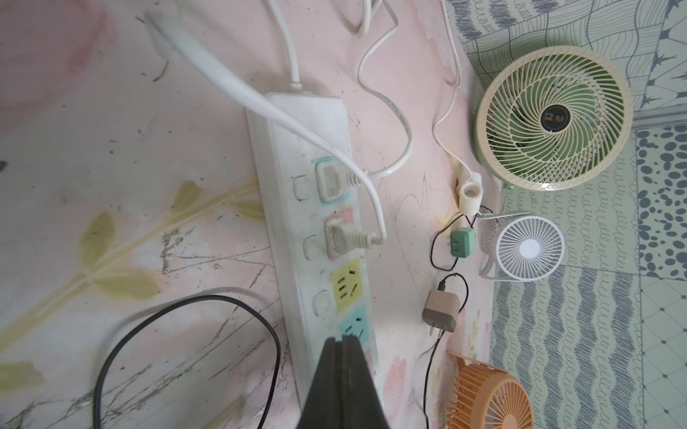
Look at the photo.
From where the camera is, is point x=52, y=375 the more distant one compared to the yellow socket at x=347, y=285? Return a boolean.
false
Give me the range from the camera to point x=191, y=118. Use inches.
It's 6.3 in away.
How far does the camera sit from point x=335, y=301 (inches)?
Roughly 8.5 in.
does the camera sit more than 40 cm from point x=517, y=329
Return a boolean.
true
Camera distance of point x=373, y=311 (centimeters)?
I'd estimate 30.4 cm.
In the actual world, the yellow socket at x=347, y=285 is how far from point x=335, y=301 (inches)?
That's roughly 0.7 in.
